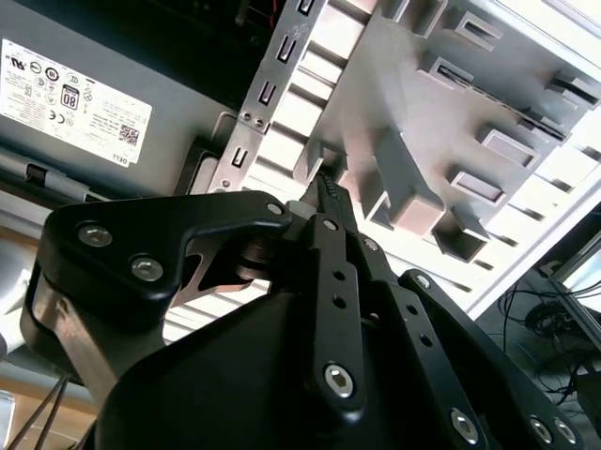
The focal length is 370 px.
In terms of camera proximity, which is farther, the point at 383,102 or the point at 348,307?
the point at 383,102

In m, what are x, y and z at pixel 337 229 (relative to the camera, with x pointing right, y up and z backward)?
(0.013, -0.002, -0.124)

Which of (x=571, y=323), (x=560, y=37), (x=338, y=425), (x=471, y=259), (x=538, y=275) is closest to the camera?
(x=338, y=425)

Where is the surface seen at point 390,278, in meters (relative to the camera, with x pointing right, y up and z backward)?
(0.028, -0.017, -0.114)

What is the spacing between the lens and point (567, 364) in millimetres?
1717

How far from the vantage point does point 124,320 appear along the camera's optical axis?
73 mm

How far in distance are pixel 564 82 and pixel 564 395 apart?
202.2cm

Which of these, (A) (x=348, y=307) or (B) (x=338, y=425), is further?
(A) (x=348, y=307)

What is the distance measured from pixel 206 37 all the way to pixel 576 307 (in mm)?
1479

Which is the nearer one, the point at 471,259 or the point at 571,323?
the point at 471,259

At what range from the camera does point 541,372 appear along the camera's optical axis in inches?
69.31

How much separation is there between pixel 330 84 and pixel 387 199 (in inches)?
5.17

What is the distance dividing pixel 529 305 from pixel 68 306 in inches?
70.88

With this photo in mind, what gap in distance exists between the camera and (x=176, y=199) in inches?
3.93

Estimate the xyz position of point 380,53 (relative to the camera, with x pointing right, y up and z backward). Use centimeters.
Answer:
(7.0, 14.5, -32.0)

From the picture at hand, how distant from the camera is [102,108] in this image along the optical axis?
0.659 feet

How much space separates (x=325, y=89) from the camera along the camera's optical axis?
1.124ft

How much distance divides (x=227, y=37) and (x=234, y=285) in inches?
10.37

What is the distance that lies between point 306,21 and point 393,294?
127 mm

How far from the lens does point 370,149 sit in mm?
365

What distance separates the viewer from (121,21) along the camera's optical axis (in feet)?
0.764

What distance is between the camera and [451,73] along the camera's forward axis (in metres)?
0.304

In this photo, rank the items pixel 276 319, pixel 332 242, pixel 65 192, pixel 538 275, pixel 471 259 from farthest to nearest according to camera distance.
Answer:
pixel 538 275 → pixel 471 259 → pixel 65 192 → pixel 332 242 → pixel 276 319
